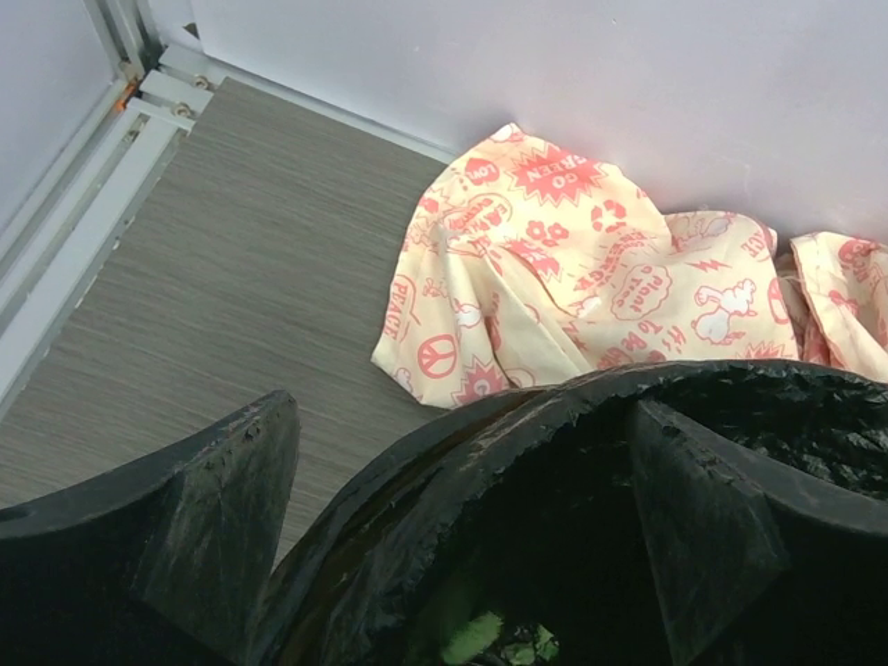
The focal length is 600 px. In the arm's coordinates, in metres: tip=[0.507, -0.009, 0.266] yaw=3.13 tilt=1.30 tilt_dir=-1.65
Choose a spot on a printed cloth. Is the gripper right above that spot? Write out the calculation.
Printed cloth: pixel (579, 278)
Going straight down, the gripper lands at: (380, 522)
Offset right in the picture ≈ 0.125 m
Offset up in the picture ≈ 0.162 m
Picture right, in the arm's axes = (cos(yaw), sin(yaw)) = (cos(3.13), sin(3.13)) = (-1.000, 0.012)
Picture up, in the arm's axes = (-sin(yaw), cos(yaw)) = (-0.012, -1.000)
Move = offset right × picture right + offset up × picture up = 0.125 × (-1.000, 0.012) + 0.162 × (-0.012, -1.000) = (-0.127, -0.161) m
New position = tip + move = (0.507, -0.009) + (-0.127, -0.161) = (0.380, -0.170) m
Length of the move = √((-0.127)² + (-0.161)²) = 0.205 m
Lined up (within 0.02 m)? 0.205 ≥ 0.02, so no
